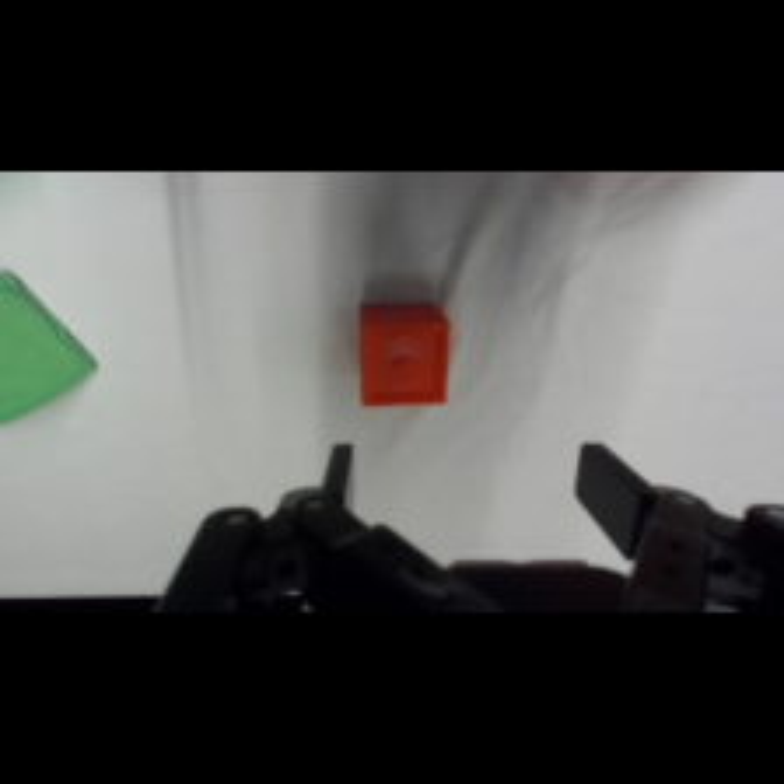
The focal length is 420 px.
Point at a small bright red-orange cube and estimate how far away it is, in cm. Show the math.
Position in the image: (404, 355)
Edge pixels: (362, 355), (446, 355)
Size in pixels = 446 − 362 = 84 px
Actual size ≈ 5.3 cm
Depth = focal length × actual size / size in pixels = 420 × 5.3 / 84 = 26.5 cm
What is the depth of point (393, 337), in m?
0.263
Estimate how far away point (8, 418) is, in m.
0.286
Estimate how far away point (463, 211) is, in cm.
28.2
